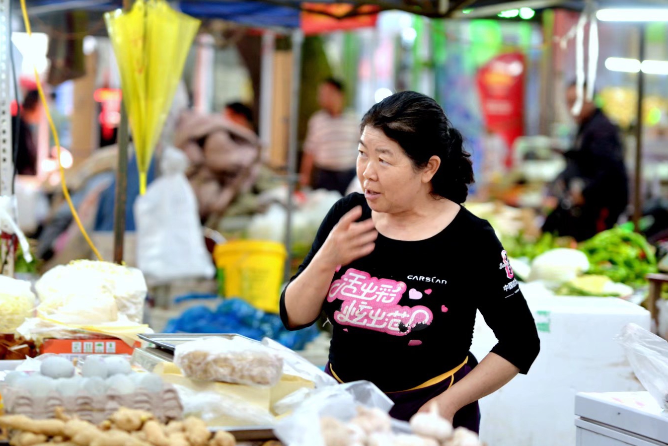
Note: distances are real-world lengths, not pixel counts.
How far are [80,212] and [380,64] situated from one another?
1021cm

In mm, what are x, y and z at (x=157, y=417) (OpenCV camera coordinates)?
(-437, 482, 2300)

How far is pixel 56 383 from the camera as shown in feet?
7.57

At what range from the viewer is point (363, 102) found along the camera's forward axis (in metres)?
19.0

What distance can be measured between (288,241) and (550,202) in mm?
4738

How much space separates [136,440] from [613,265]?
16.8ft

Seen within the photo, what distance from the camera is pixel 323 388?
100 inches

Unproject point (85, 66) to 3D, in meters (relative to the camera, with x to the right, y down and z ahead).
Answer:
(-2.83, -1.78, 10.58)

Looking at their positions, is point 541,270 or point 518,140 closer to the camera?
point 541,270

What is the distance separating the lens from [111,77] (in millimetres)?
15300

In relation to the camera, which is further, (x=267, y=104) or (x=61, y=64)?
(x=267, y=104)

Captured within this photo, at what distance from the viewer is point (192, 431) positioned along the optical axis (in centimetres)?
223

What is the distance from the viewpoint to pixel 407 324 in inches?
110

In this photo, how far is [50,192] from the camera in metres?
12.4

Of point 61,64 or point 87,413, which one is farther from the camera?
point 61,64

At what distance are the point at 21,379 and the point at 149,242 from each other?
20.0 ft

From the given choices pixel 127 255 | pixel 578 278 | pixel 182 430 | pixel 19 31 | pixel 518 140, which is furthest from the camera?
pixel 518 140

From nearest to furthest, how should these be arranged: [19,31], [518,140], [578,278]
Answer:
[578,278] → [19,31] → [518,140]

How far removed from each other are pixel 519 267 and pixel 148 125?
2895 mm

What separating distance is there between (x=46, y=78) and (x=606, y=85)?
31.7 ft

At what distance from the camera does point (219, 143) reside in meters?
10.5

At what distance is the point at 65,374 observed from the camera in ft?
7.98

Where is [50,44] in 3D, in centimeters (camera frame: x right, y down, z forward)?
(-312, -196, 1023)
